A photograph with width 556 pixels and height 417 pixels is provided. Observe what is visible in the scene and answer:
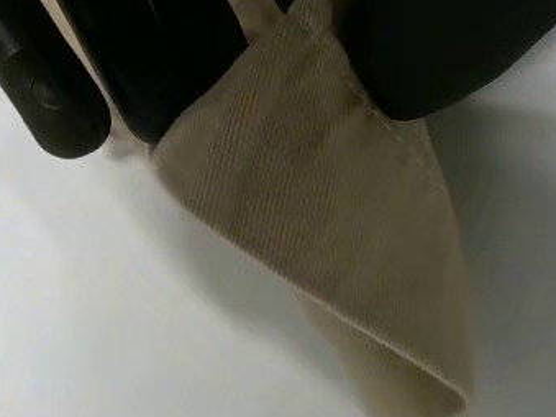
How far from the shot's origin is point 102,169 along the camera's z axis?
9.03 inches

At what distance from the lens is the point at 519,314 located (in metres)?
0.125

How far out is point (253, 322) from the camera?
161mm

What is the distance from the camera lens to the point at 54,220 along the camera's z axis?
23.5 cm

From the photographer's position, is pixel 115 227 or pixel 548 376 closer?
pixel 548 376

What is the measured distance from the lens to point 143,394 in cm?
17.3

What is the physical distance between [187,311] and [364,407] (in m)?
0.059

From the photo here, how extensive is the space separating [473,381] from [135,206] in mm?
124

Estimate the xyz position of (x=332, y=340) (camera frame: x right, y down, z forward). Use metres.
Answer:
(0.011, 0.028, 0.144)

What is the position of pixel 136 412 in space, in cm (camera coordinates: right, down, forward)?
(-3.7, 5.3, 17.2)

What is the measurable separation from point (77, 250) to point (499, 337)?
0.472ft

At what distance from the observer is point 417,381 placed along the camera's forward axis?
4.90 inches

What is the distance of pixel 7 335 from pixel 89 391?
0.181 ft

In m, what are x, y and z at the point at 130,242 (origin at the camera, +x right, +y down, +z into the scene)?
(-0.047, 0.010, 0.202)

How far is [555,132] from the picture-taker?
133 mm

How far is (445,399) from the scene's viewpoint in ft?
0.402

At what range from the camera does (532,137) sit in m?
0.136

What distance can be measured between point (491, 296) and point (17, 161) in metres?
0.216

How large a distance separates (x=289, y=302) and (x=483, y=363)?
4.8cm
